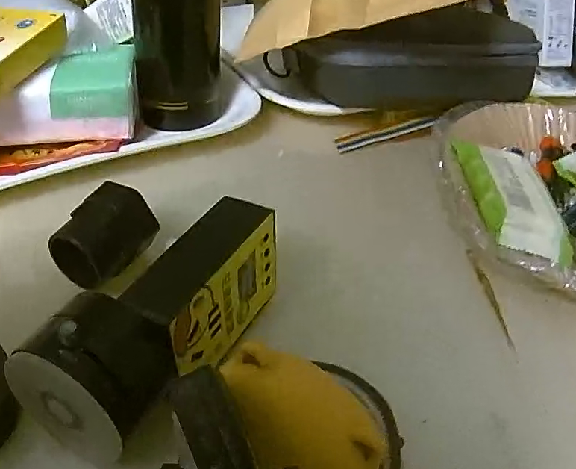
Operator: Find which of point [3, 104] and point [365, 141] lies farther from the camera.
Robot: Point [365, 141]
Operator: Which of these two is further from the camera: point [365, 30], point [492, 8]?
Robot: Point [492, 8]
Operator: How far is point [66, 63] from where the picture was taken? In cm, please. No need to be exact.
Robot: Roughly 38 centimetres
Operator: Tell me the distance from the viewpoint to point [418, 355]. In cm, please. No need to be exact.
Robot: Roughly 27 centimetres
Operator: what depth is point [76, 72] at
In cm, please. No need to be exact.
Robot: Roughly 37 centimetres
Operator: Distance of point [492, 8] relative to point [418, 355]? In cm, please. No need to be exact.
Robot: Roughly 47 centimetres
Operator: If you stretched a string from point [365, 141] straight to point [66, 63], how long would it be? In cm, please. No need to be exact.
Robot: Roughly 23 centimetres
